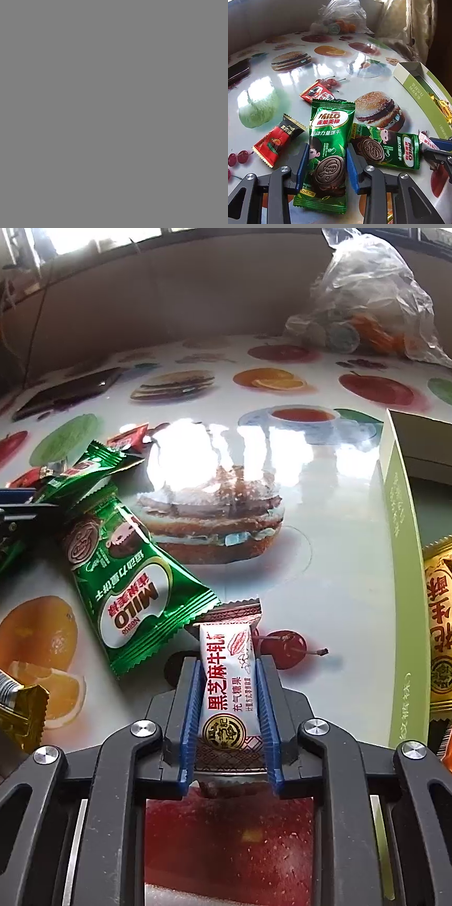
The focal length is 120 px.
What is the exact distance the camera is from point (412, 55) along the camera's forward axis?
554 mm

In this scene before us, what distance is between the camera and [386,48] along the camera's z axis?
36.4 cm

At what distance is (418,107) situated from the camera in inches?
8.22

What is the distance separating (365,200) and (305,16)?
0.573 m

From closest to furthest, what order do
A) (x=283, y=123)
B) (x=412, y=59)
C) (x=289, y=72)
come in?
(x=283, y=123) < (x=289, y=72) < (x=412, y=59)

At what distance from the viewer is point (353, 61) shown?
0.258 m

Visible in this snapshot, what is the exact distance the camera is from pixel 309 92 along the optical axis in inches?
6.61

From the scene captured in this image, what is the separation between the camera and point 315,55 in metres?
0.251

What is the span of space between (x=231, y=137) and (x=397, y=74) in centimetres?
33.7

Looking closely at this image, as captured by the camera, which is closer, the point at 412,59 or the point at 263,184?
the point at 263,184

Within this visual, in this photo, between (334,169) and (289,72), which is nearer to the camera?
(334,169)

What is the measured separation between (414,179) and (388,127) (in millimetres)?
93

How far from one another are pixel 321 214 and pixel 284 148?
8.6 centimetres

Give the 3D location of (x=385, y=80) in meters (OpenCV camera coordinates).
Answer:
(0.100, -0.067, 0.235)

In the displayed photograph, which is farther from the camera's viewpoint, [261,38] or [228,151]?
[261,38]

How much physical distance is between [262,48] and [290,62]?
0.503 ft

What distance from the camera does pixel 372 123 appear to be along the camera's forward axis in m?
0.166

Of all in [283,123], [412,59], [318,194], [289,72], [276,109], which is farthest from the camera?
[412,59]

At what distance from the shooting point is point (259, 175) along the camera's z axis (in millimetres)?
97

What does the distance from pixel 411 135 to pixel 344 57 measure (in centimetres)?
22.2

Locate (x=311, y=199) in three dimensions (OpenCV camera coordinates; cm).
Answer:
(-2.3, 8.0, 8.2)

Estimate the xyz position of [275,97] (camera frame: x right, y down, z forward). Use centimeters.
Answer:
(-10.1, -2.4, 16.3)

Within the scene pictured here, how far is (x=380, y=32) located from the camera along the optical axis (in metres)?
0.575
